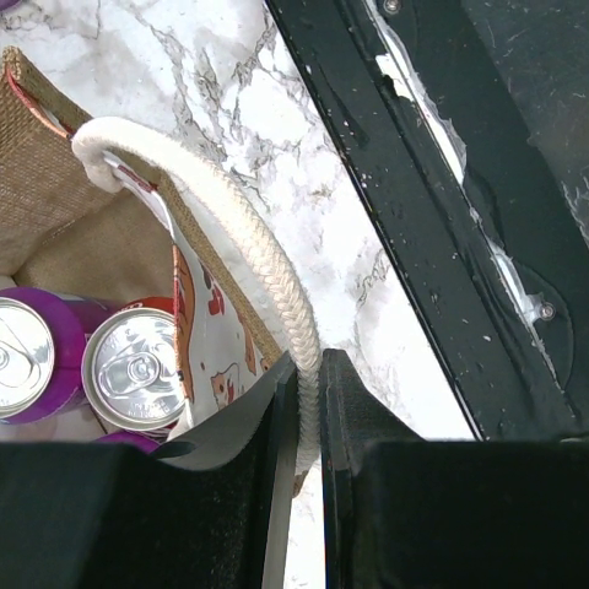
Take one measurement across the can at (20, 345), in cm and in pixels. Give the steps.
True size ≈ 6.1 cm
Edge pixels: (4, 423), (32, 288)
Size in pixels = √((32 - 4)² + (423 - 288)²) = 138 px
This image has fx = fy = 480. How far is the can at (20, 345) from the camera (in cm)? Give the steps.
Distance = focal length · true size / size in pixels = 480 · 6.1 / 138 = 21.2 cm
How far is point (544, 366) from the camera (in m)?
0.325
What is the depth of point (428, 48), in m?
0.339
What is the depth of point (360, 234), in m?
0.331
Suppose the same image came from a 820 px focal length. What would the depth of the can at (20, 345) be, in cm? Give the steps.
Distance = focal length · true size / size in pixels = 820 · 6.1 / 138 = 36.2 cm
